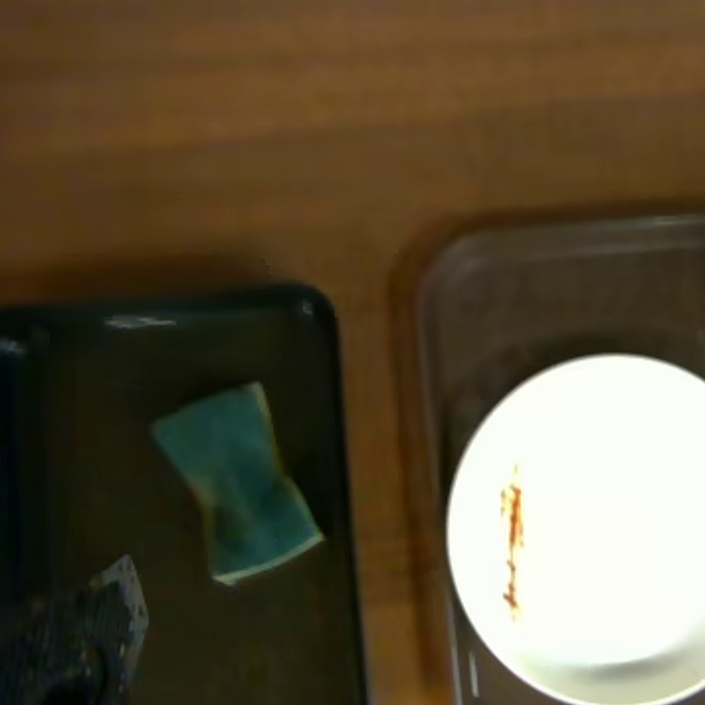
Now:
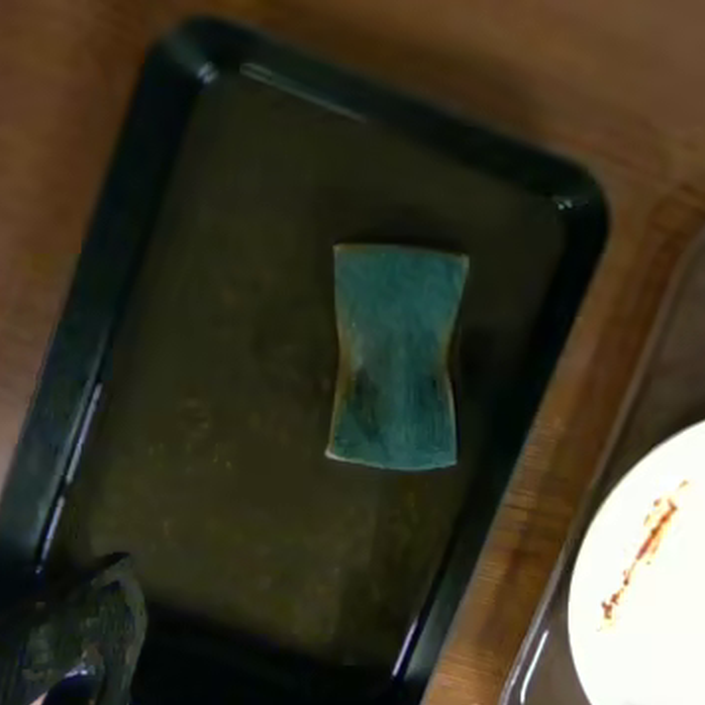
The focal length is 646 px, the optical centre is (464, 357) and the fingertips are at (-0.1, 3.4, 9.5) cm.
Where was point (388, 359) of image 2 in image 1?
[225, 487]
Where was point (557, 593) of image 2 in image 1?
[457, 613]
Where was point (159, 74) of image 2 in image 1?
out of view
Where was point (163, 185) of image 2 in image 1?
[13, 440]
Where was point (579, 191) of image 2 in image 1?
[309, 298]
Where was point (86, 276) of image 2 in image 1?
out of view
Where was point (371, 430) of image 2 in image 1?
[235, 545]
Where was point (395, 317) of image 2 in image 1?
[216, 454]
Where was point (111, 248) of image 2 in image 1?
out of view
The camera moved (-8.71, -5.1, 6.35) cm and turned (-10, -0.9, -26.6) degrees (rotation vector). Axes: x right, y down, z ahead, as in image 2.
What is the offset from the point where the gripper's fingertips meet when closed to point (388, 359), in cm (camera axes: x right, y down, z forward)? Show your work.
Match in image 1: (225, 487)
Lens distortion: small
Without the rotation = (225, 487) rotated by (10, 0.9, 26.6) degrees = (230, 260)
Disparity in x = 230 - 388 = -158 px
Pixels from centre = 230 - 464 = -234 px
Depth = (focal length · move right - pixels from centre · move ahead) / disparity = (646 · (-8.71) - (-234) · 6.35) / (-158) = (-5626.66 - (-1485.9)) / (-158) = -4140.76 / (-158) = 26.2 cm
Right of the camera = (x - centre x) · depth / focal length = (388 - 464) · 26.2 / 646 = -3.1 cm
Down from the camera = (y - centre y) · depth / focal length = (359 - 357) · 26.2 / 646 = 0.1 cm
From the fingertips = (right, down, depth) - fingertips = (-3.1, 0.1, 26.2) - (-0.1, 3.4, 9.5) = (-3.0, -3.3, 16.7) cm
Is that point where the fingertips would close? no
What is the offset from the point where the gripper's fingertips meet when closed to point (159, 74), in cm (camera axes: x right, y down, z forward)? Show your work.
Match in image 1: out of view, so can't triangulate
Depth by eye ≈ 24.6 cm
Right of the camera ≈ -11.8 cm
Down from the camera ≈ -10.9 cm
From the fingertips = (right, down, depth) - fingertips = (-11.8, -10.9, 24.6) - (-0.1, 3.4, 9.5) = (-11.7, -14.3, 15.1) cm
Is that point where the fingertips would close? no
